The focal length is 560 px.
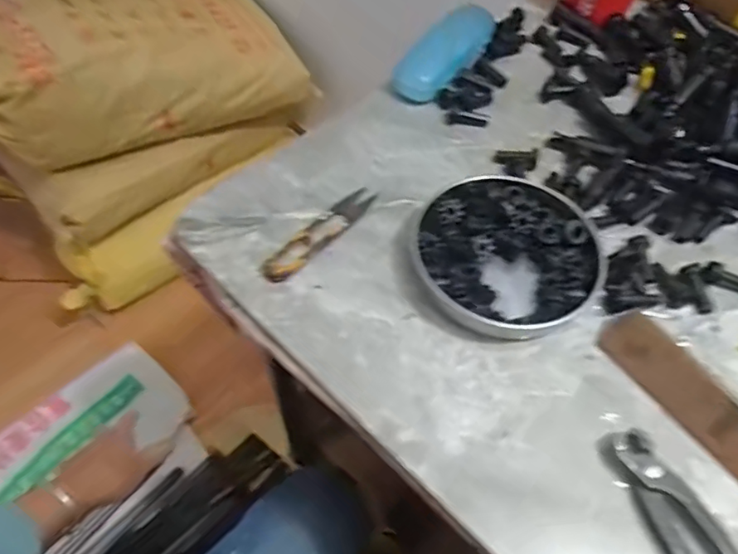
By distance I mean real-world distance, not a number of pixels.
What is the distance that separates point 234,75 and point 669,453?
1.092 meters

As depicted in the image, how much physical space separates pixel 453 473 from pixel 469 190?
23.0 centimetres

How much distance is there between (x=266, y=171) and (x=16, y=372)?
3.553 ft

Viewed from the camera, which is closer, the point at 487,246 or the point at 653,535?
the point at 653,535

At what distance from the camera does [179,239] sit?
446 millimetres

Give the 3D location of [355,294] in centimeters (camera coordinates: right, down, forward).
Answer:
(-1.0, 1.3, 41.7)

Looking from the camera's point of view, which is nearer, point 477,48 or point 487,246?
point 487,246

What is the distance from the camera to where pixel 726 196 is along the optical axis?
0.466 m

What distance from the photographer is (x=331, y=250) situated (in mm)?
443

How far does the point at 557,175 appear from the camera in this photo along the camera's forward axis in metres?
0.492

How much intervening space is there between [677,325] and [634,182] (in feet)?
0.432

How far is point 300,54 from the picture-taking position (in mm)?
1242

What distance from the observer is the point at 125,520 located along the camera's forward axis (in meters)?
1.035

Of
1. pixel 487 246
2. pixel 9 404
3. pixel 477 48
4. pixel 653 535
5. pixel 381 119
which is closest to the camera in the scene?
pixel 653 535

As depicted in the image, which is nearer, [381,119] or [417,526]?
[381,119]

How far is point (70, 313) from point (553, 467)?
1.223 m

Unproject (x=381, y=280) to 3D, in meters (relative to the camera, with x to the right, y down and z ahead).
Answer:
(0.010, 0.003, 0.426)

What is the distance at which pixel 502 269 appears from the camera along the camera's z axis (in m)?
0.440

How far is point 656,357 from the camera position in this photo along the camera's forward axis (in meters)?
0.378

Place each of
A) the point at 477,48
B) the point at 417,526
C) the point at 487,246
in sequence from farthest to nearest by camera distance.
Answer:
the point at 417,526 > the point at 477,48 > the point at 487,246

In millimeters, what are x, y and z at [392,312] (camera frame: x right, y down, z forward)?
(18, 26, 412)

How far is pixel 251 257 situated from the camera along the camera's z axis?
43.1cm

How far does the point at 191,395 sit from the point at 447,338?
0.934 m
